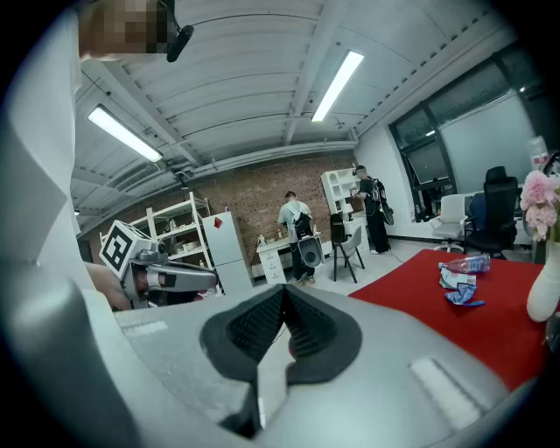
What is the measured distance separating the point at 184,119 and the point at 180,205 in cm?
137.6

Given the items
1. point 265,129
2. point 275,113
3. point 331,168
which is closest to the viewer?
point 275,113

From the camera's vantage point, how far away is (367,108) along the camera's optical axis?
2010 millimetres

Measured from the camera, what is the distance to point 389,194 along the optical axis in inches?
100.66

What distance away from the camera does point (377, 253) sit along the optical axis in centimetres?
229.4

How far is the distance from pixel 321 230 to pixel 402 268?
8.250 ft

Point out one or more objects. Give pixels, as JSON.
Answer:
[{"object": "white vase", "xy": [544, 295]}, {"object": "trash", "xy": [462, 288]}, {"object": "red bench", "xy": [410, 308]}]

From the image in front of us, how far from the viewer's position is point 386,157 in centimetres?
237.0

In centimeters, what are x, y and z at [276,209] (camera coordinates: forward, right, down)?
(286.5, -16.3, -19.8)

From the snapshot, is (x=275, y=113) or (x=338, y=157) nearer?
(x=275, y=113)

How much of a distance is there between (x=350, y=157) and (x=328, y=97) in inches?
89.66

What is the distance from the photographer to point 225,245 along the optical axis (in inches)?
82.18

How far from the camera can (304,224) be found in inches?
77.57

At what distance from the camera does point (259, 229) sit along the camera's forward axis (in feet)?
9.147

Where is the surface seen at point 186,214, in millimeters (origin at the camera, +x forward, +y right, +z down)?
(2499, -2110, -83)

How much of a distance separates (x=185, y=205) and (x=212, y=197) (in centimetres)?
69.0

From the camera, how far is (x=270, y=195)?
9.355 ft

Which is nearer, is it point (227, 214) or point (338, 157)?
point (227, 214)
